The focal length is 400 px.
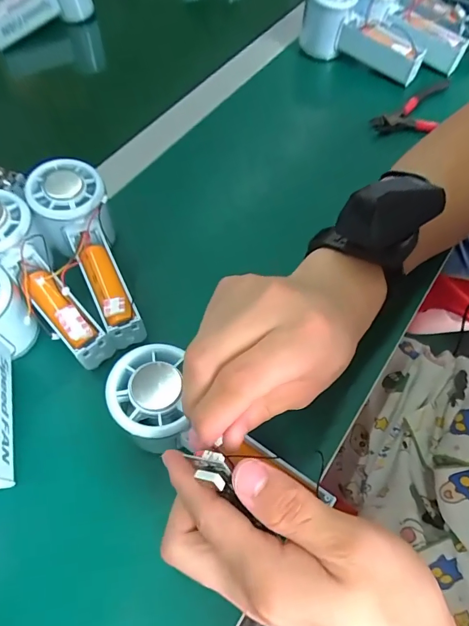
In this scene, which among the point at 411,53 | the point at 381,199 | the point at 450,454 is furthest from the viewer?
the point at 411,53

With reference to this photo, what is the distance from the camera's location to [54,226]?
331 millimetres

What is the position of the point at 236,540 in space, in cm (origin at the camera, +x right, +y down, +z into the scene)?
(0.1, 9.9, 16.1)

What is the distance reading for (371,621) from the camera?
0.14m

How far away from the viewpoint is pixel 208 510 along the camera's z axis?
0.17 meters

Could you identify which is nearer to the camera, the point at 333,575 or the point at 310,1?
the point at 333,575

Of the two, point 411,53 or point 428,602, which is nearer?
point 428,602

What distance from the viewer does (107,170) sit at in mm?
455

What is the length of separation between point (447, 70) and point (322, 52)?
153 mm

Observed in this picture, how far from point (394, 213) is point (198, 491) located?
183mm

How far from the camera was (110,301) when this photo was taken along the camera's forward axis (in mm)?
304

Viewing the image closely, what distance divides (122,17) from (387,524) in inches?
38.67

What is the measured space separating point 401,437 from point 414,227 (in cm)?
25.6

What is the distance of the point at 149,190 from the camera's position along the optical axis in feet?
1.47

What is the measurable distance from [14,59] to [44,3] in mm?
86

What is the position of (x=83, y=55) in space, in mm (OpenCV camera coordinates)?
(-212, -353, 647)

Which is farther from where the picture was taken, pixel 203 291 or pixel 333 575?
pixel 203 291

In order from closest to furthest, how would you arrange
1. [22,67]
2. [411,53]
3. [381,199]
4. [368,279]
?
[381,199] → [368,279] → [411,53] → [22,67]

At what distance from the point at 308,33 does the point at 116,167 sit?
0.30m

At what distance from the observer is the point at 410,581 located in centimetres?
14.6

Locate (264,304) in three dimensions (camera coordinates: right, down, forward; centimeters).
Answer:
(1.5, -0.2, 19.6)

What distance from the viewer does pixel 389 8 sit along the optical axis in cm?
53.5

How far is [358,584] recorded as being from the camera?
14.1 centimetres
